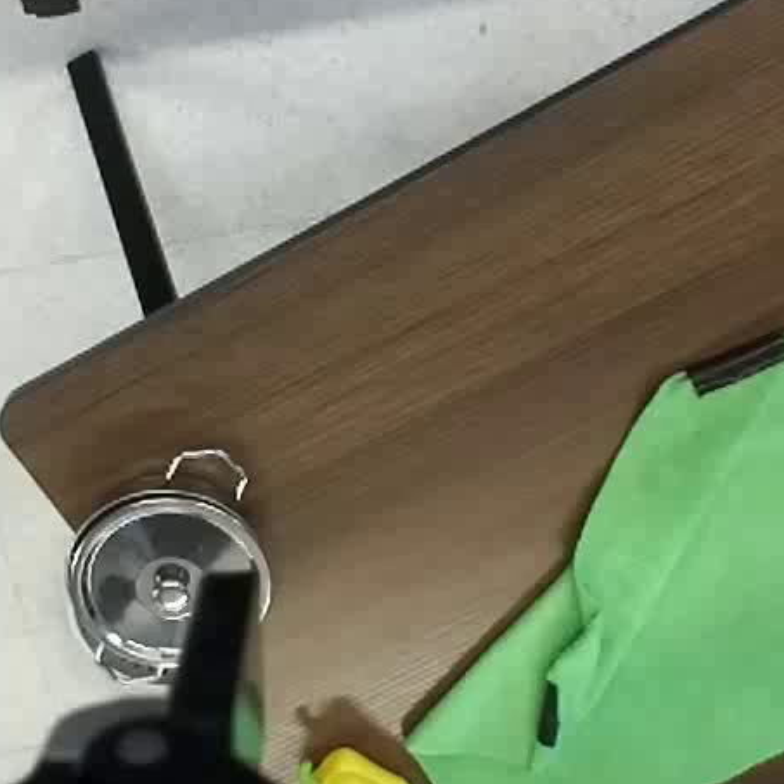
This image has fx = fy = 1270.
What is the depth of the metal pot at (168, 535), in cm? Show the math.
Physical size: about 10.5 cm
Edge pixels: (78, 628), (247, 519)
Size in pixels = sqrt((247 - 78)^2 + (628 - 519)^2) = 201 px
Depth = focal length * physical size / size in pixels = 1270 * 10.5 / 201 = 66.3 cm
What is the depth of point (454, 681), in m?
0.75
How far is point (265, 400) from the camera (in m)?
0.65
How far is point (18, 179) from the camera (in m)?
1.34
